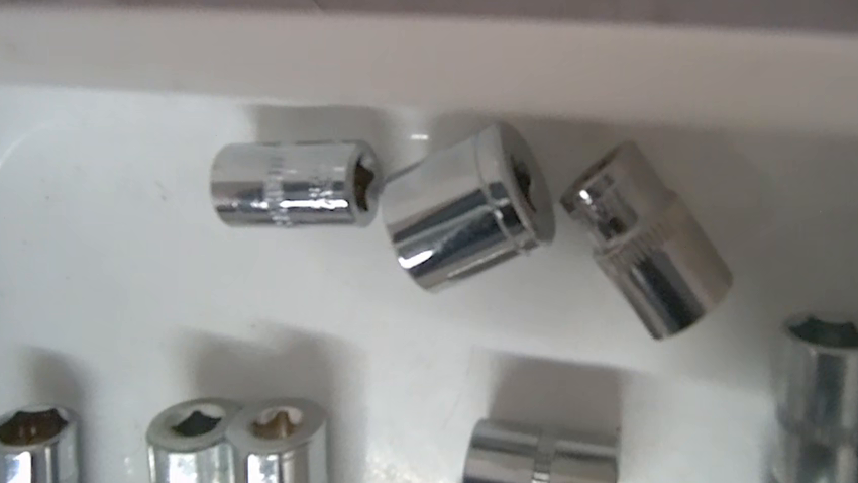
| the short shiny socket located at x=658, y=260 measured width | 1.5cm |
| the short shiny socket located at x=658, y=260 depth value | 10.1cm |
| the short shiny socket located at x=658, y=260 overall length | 2.7cm |
